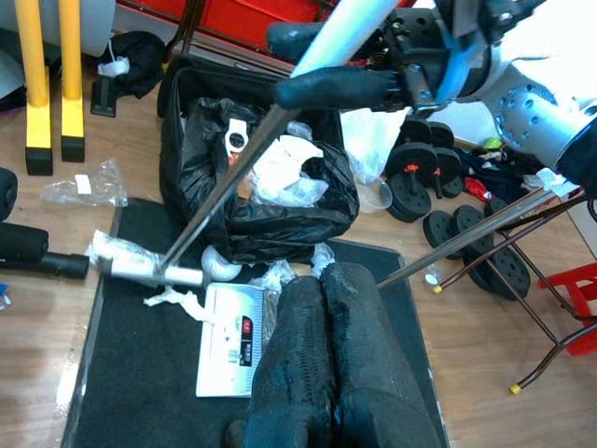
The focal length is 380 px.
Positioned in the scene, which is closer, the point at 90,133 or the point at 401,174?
the point at 90,133

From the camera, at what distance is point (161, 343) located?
0.77m

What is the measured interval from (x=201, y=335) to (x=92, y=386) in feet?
0.71

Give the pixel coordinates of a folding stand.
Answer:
(550, 317)

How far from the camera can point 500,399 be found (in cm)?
120.1

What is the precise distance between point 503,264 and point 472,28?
133.4 cm

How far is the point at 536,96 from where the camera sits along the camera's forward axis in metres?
0.27

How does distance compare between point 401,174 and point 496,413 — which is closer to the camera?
point 496,413

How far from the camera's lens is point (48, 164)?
0.80m

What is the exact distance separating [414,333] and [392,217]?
1.349 feet

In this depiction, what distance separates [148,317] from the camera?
2.576ft

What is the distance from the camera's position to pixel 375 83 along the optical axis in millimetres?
236

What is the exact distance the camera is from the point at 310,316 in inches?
3.17

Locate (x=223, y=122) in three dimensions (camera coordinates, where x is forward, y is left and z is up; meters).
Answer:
(0.923, 0.202, 0.248)

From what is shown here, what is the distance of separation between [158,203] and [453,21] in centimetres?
81.6

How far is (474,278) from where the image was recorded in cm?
140.2

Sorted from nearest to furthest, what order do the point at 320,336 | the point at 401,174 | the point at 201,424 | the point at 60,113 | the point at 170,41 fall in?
the point at 320,336
the point at 201,424
the point at 60,113
the point at 170,41
the point at 401,174

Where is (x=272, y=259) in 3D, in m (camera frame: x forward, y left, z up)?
(0.947, 0.082, -0.090)
